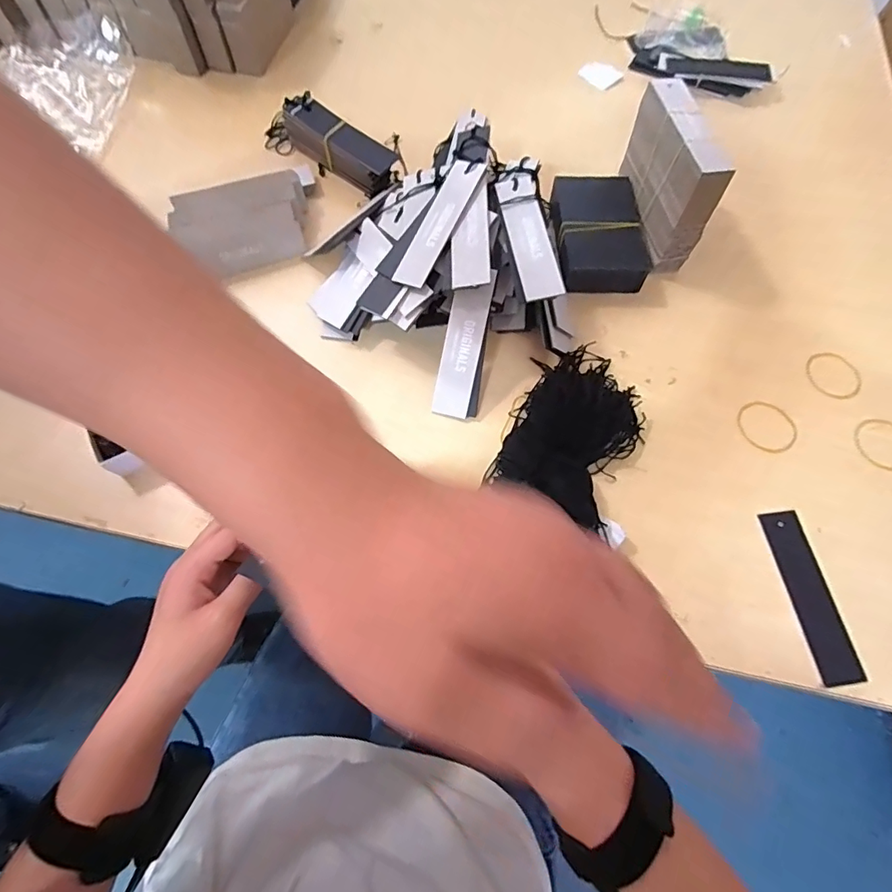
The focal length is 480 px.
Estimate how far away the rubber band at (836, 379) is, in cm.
44.8
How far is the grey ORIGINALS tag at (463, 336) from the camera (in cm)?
41.2
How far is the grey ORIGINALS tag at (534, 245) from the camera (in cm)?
41.0
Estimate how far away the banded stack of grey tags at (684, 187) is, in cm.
46.8
